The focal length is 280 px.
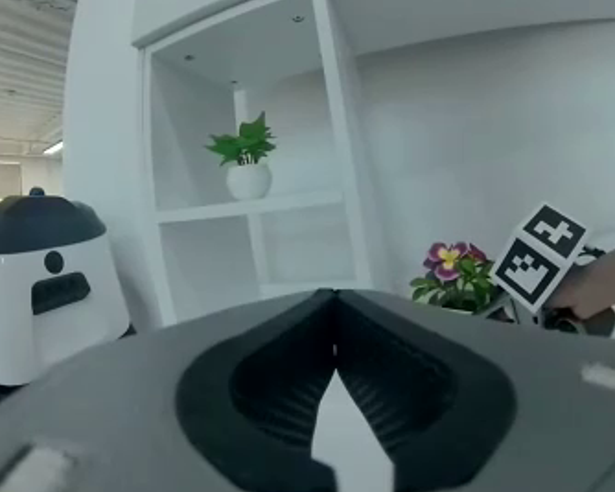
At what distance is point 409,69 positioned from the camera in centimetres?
45.3

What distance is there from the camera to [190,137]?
0.407 metres

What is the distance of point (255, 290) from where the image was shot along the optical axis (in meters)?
0.582

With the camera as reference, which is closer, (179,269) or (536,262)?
(536,262)

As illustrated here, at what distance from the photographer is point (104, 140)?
863mm

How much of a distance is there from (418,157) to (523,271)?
335 mm

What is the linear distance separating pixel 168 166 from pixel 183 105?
0.349ft

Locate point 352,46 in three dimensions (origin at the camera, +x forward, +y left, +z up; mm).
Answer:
(394, -77, 341)

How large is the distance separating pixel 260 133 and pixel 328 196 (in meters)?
0.138

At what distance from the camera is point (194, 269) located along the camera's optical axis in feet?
1.394

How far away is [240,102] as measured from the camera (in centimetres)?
57.9

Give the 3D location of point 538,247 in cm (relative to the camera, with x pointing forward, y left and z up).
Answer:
(22.6, -22.0, -1.6)

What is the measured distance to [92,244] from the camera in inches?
28.13

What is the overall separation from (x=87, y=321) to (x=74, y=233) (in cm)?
23.9

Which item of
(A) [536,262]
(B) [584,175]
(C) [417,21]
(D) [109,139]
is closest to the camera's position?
(A) [536,262]

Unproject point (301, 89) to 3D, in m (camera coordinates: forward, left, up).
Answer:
(0.526, 0.018, 0.329)

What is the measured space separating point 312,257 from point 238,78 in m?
0.419

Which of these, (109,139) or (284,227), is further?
(109,139)

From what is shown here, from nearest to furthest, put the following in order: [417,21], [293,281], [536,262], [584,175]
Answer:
[536,262] → [417,21] → [584,175] → [293,281]

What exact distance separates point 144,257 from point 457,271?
90.8 cm

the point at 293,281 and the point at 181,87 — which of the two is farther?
the point at 293,281

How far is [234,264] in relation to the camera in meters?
0.523

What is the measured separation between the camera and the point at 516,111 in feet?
1.333
